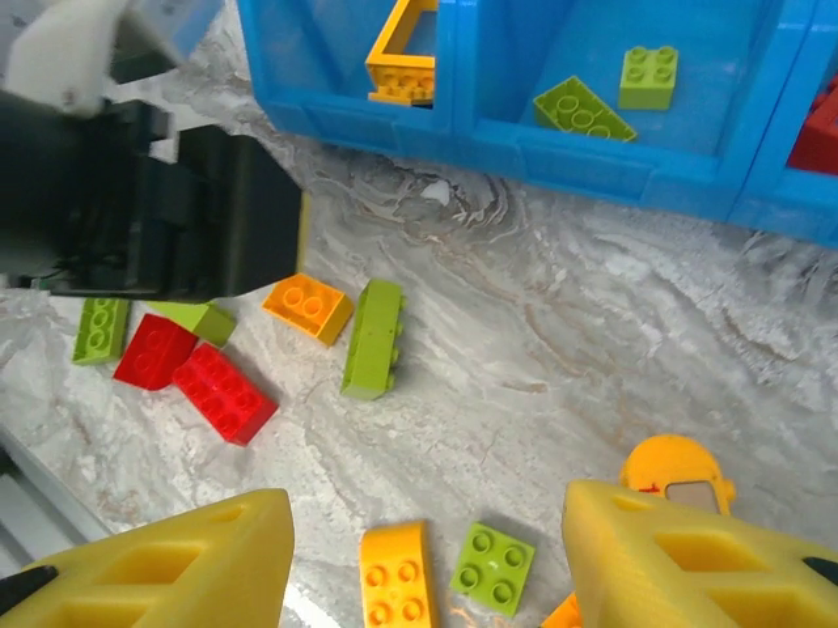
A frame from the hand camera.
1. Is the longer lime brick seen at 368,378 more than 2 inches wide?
no
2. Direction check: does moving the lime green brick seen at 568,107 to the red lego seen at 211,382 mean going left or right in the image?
left
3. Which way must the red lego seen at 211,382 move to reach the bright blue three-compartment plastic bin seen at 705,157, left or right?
right
